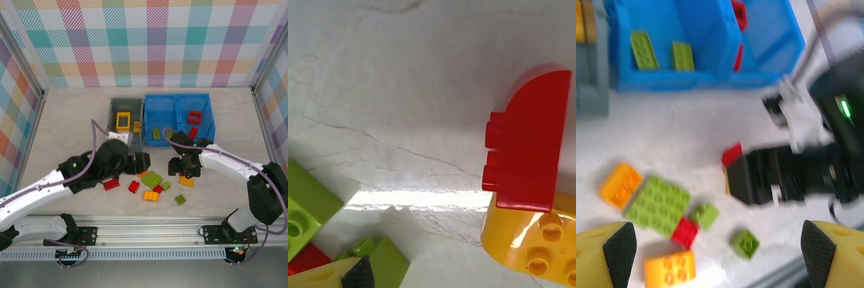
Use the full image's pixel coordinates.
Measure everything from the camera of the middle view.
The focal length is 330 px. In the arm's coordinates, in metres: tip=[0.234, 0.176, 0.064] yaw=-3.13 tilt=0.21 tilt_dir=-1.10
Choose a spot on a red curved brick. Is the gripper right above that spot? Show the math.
Red curved brick: at (528, 141)
Spot straight below the gripper: (494, 203)
Error right in the image: about 0.012 m
Error up in the image: about 0.032 m
Image right, in the arm's axes = (cos(yaw), sin(yaw)) = (cos(-3.13), sin(-3.13)) = (-1.000, -0.012)
Image up, in the arm's axes = (-sin(yaw), cos(yaw)) = (0.012, -1.000)
Move = error right * image right + error up * image up = 0.012 * (-1.000, -0.012) + 0.032 * (0.012, -1.000) = (-0.012, -0.032) m
Goal = tip + move = (0.234, 0.176) + (-0.012, -0.032) = (0.222, 0.144) m
Length of the move = sqrt((-0.012)^2 + (-0.032)^2) = 0.034 m
Lined up (within 0.02 m)? 0.034 >= 0.02, so no
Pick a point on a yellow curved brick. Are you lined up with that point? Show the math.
Yellow curved brick: at (564, 241)
Spot straight below the gripper: (494, 203)
Error right in the image: about 0.028 m
Error up in the image: about -0.011 m
Image right, in the arm's axes = (cos(yaw), sin(yaw)) = (cos(-3.13), sin(-3.13)) = (-1.000, -0.012)
Image up, in the arm's axes = (-sin(yaw), cos(yaw)) = (0.012, -1.000)
Move = error right * image right + error up * image up = 0.028 * (-1.000, -0.012) + (-0.011) * (0.012, -1.000) = (-0.028, 0.011) m
Goal = tip + move = (0.234, 0.176) + (-0.028, 0.011) = (0.206, 0.187) m
Length of the move = sqrt((-0.028)^2 + 0.011^2) = 0.030 m
Lined up (within 0.02 m)? 0.030 >= 0.02, so no
